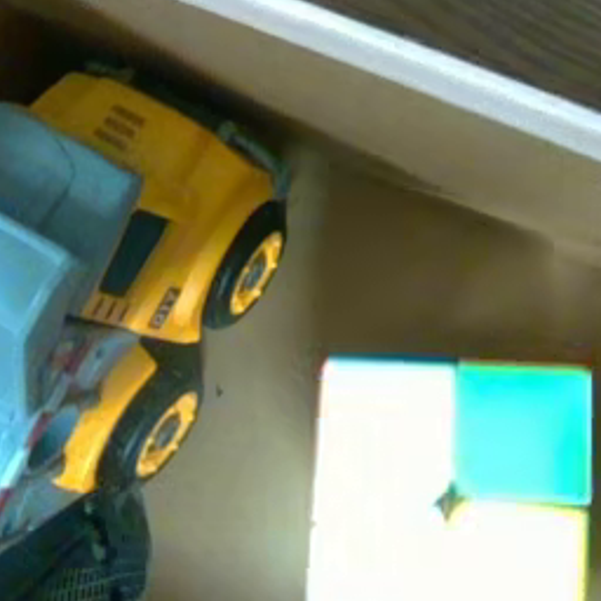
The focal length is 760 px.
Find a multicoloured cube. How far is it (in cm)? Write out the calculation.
Location: (454, 449)
Opposite edges: (312, 499), (586, 514)
Size in the image = √((586 − 312)² + (514 − 499)²) = 274 px
Physical size ≈ 5.0 cm
Depth = focal length × physical size ÷ size in the image = 760 × 5.0 ÷ 274 = 13.9 cm
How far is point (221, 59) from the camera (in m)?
0.137
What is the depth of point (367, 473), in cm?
14.0
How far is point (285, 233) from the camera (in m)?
0.190
